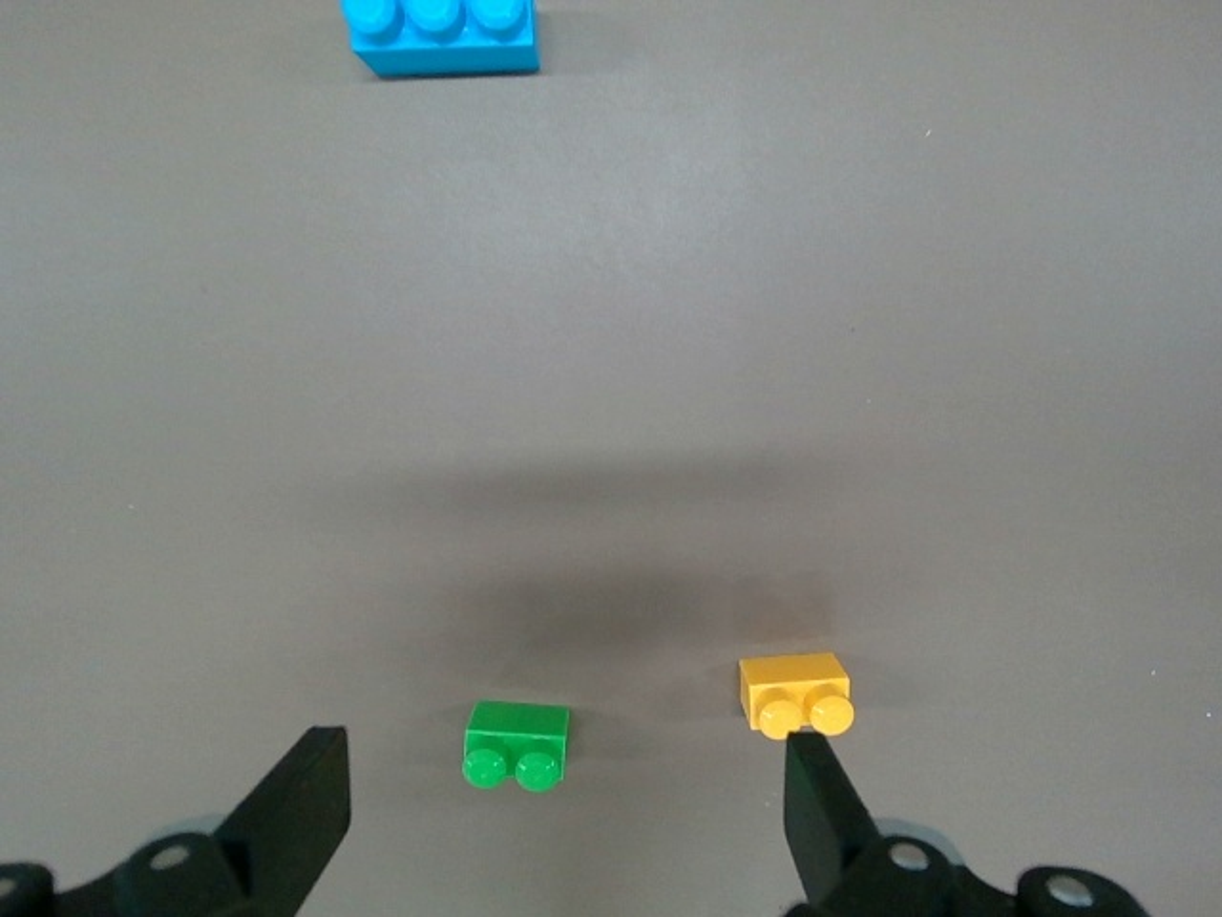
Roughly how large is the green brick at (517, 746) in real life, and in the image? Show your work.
Real size ≈ 6.2 cm
Endpoints: (464, 743), (565, 750)
Apparent size = √((565 - 464)² + (750 - 743)²) = 101 px
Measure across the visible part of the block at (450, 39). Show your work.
Real size ≈ 9.4 cm
Endpoints: (350, 39), (535, 39)
Apparent size = 535 - 350 = 185 px
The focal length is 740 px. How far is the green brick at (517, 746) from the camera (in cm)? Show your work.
Distance from the camera = focal length × real size / apparent size = 740 × 6.2 / 101 = 45.4 cm
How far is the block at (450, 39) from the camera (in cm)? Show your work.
Distance from the camera = focal length × real size / apparent size = 740 × 9.4 / 185 = 37.6 cm
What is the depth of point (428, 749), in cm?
49.8
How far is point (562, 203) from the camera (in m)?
0.43
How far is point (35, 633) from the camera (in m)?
0.48
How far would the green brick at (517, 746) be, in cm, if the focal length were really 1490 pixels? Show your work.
Distance from the camera = focal length × real size / apparent size = 1490 × 6.2 / 101 = 91.5 cm
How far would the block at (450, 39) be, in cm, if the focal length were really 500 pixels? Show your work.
Distance from the camera = focal length × real size / apparent size = 500 × 9.4 / 185 = 25.4 cm
